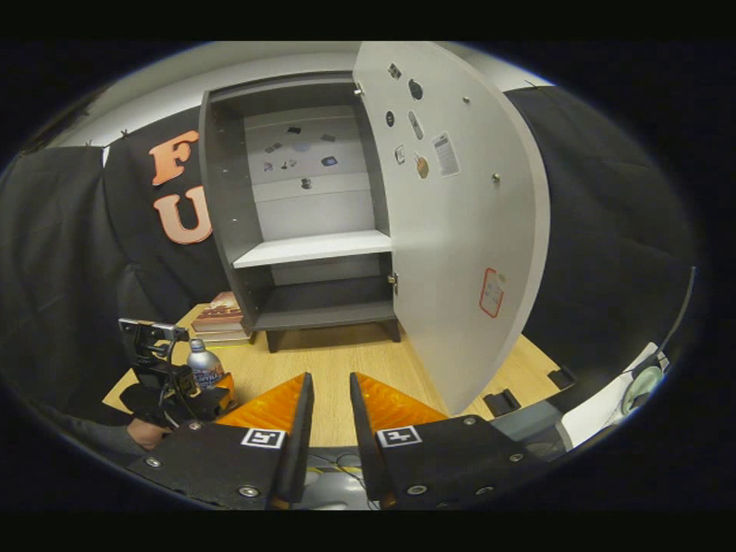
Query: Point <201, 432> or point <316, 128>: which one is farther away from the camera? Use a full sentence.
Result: Out of point <201, 432> and point <316, 128>, the one further from the camera is point <316, 128>.
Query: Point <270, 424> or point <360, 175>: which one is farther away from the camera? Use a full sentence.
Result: Out of point <270, 424> and point <360, 175>, the one further from the camera is point <360, 175>.
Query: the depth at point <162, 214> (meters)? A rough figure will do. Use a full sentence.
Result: The distance between the lens and point <162, 214> is 0.66 m.
